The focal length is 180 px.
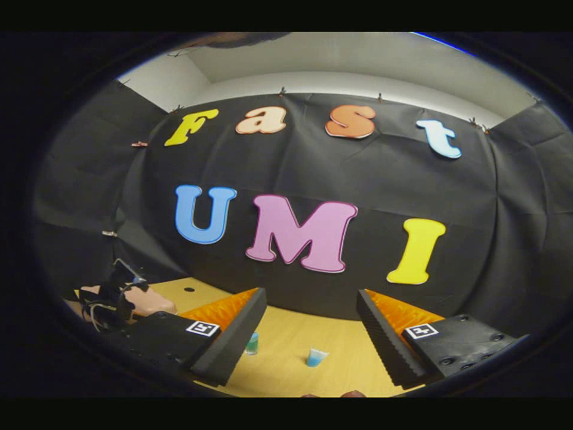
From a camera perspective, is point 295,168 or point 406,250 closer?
point 406,250

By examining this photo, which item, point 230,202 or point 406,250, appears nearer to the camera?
point 406,250

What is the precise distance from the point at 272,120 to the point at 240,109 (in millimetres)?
279

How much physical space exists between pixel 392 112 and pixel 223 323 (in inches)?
37.32

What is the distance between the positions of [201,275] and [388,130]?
3.909 ft

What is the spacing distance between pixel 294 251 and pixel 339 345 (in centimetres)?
45.5

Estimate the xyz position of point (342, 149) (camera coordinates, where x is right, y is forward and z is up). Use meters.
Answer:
(0.207, 0.640, 0.299)

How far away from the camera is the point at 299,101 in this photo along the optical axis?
2.370 feet

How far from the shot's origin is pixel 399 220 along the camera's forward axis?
0.55 meters

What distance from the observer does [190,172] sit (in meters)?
0.80

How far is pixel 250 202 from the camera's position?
2.406 feet

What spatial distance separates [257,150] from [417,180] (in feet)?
2.22

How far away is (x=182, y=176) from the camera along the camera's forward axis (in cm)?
78.4

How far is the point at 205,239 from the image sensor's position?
801mm

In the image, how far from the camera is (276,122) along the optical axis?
738 millimetres

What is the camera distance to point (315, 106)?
0.70 meters

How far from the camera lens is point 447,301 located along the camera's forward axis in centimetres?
43.4

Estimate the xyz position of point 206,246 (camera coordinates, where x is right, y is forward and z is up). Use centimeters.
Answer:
(-39.3, 80.1, -16.1)

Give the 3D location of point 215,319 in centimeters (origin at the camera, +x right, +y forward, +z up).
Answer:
(-4.7, 8.4, -6.9)

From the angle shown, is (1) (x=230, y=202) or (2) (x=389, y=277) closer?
(2) (x=389, y=277)

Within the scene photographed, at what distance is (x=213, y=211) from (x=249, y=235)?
229mm
